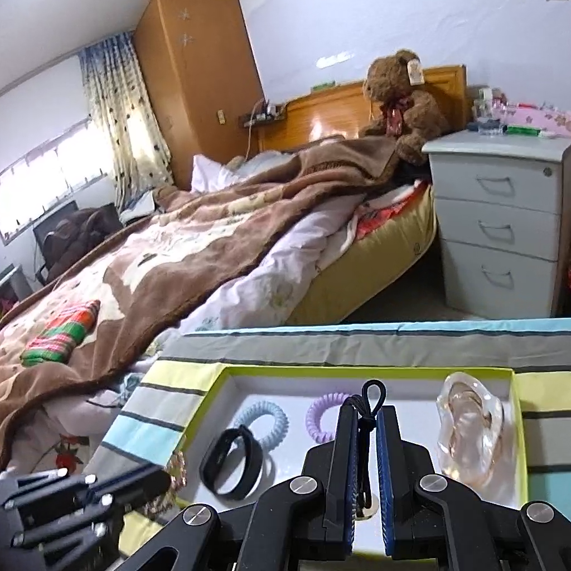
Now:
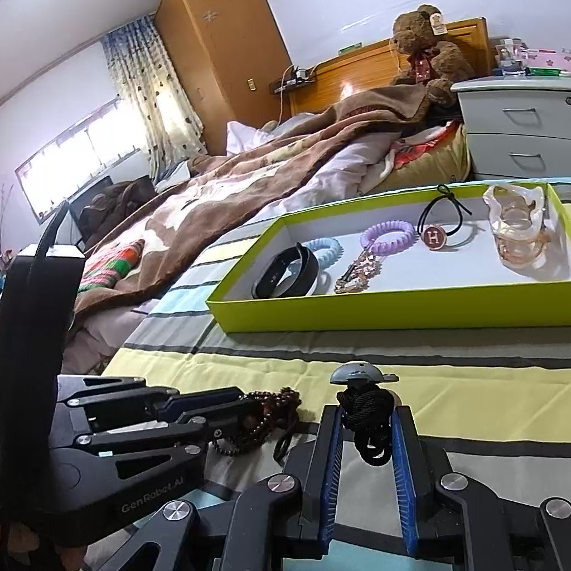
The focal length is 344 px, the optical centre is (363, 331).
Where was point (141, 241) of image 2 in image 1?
[97, 302]
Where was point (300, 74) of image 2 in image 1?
[271, 109]
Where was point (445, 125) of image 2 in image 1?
[413, 185]
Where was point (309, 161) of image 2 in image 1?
[267, 227]
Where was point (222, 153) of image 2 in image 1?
[187, 188]
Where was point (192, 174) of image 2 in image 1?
[156, 208]
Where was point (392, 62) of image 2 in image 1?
[365, 106]
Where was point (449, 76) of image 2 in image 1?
[422, 132]
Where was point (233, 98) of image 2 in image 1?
[201, 131]
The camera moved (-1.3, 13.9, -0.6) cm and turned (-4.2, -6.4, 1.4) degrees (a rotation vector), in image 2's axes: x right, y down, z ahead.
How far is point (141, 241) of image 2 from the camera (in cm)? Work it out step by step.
Same point in image 1: (97, 302)
Lens distortion: too large to triangulate
Estimated depth ≈ 81.1 cm
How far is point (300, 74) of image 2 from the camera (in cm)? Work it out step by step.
Same point in image 1: (271, 109)
Lens distortion: too large to triangulate
Estimated depth ≈ 162.5 cm
